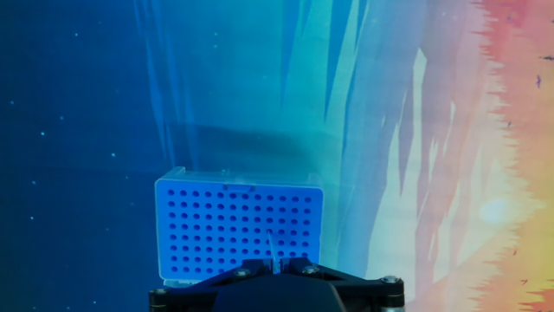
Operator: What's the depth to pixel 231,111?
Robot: Estimated at 29.8 cm.
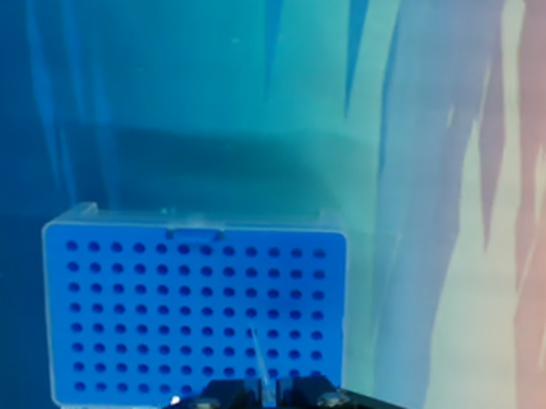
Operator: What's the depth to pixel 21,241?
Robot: Estimated at 33.2 cm.
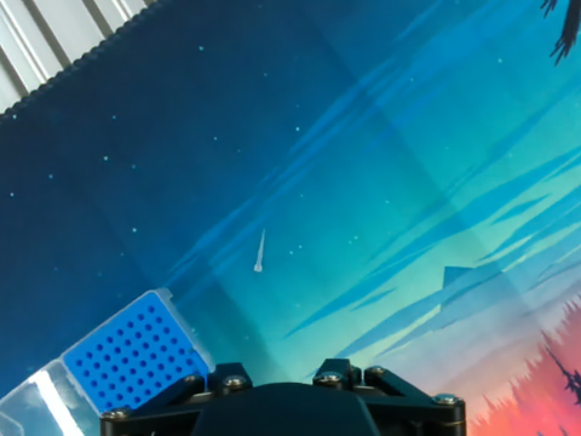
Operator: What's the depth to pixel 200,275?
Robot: Estimated at 41.4 cm.
